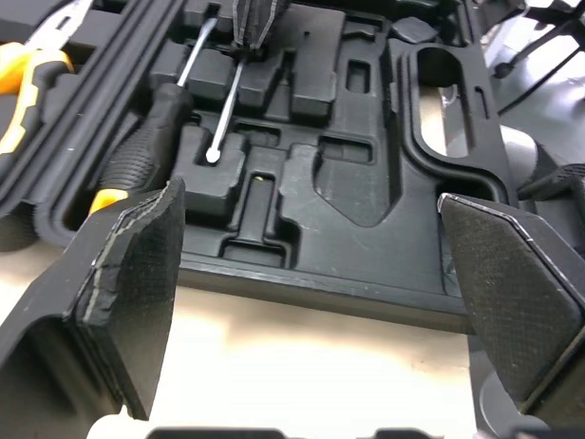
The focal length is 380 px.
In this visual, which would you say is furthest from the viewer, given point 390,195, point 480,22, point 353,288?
point 480,22

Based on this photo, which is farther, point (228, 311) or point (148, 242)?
point (228, 311)

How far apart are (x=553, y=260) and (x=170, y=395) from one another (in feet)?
0.441

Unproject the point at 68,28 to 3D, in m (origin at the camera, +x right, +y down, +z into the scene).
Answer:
(-0.124, -0.106, 0.205)

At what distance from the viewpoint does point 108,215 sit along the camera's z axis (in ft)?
0.230

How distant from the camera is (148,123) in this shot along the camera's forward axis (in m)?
0.175

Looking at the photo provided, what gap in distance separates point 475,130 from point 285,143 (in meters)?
0.097

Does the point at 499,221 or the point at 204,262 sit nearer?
the point at 499,221

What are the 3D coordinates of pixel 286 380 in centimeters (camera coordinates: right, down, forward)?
(-0.3, 6.4, 14.7)

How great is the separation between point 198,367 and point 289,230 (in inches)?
2.65

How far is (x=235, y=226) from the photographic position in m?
0.170

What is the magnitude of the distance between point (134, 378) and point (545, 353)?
70 mm

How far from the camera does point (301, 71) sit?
0.209 meters

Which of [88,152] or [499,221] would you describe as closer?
[499,221]

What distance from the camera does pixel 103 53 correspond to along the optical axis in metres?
0.189

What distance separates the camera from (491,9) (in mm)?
230

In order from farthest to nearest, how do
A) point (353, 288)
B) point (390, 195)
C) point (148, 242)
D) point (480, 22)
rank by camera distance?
point (480, 22) > point (390, 195) > point (353, 288) > point (148, 242)

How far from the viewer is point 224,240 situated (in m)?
0.165

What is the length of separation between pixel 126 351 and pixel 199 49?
19.2 cm

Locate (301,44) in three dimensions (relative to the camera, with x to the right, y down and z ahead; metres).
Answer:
(0.005, -0.104, 0.222)

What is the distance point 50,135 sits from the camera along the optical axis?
0.159 m

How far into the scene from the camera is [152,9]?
216 millimetres

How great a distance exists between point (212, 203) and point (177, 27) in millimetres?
124
